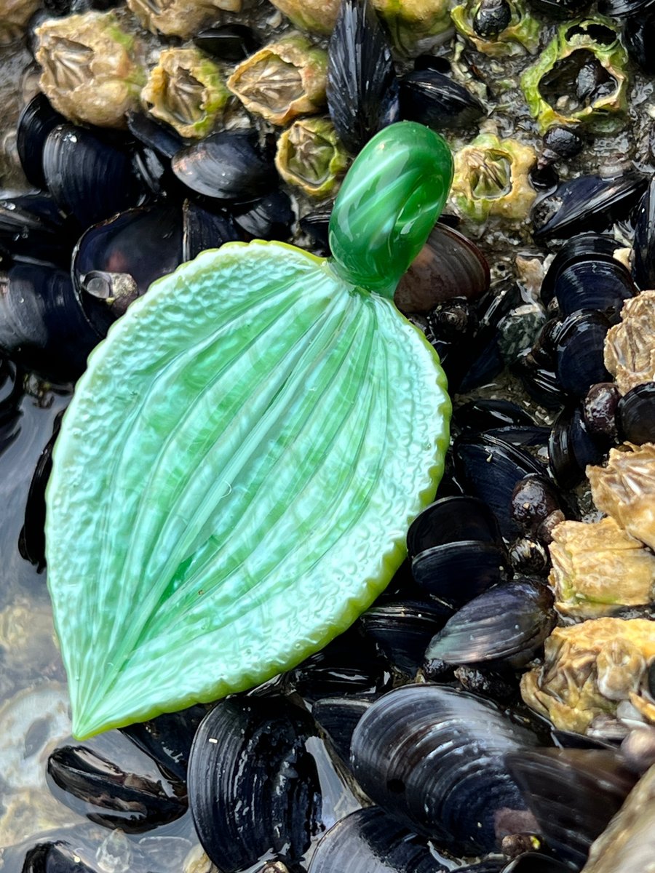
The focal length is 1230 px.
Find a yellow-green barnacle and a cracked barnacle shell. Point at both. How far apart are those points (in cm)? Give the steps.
Yellow-green barnacle: at (580, 78), depth ≈ 12.0 cm
Cracked barnacle shell: at (90, 68), depth ≈ 12.7 cm
Gap in the image plane ≈ 4.9 cm
Depth gap = 12.7 - 12.0 = 0.7 cm
Distance = sqrt(gap in the image plane^2 + depth gap^2) = sqrt(4.9^2 + 0.7^2) = 4.9 cm
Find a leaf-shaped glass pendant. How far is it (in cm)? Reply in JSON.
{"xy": [247, 454], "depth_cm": 11.1}
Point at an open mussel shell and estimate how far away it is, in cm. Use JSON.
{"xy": [442, 764], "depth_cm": 10.0}
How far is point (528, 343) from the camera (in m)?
0.118
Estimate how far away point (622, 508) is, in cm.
9.8
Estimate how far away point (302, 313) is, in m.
0.115
